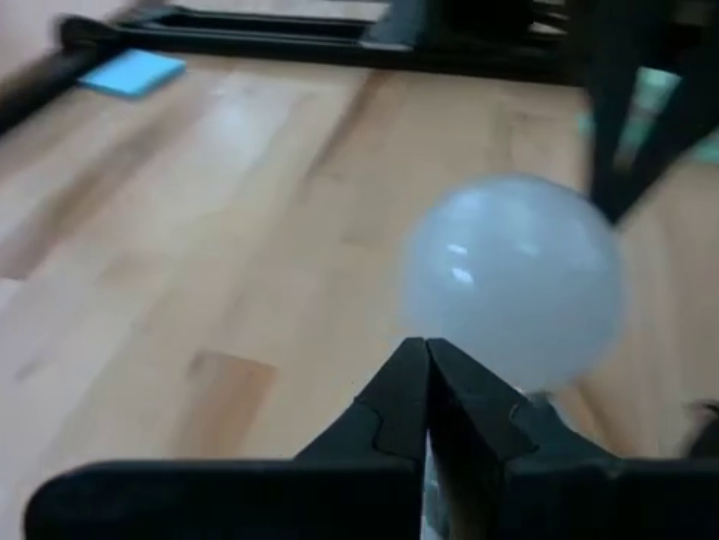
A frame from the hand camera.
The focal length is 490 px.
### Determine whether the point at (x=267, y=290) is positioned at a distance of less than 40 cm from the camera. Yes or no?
Yes

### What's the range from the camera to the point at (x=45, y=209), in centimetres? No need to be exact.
37 cm

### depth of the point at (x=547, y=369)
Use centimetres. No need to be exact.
11 cm

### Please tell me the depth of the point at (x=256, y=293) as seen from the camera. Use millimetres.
297 mm

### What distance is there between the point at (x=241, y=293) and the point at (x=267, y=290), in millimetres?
15 mm

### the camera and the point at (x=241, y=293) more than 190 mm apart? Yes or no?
Yes

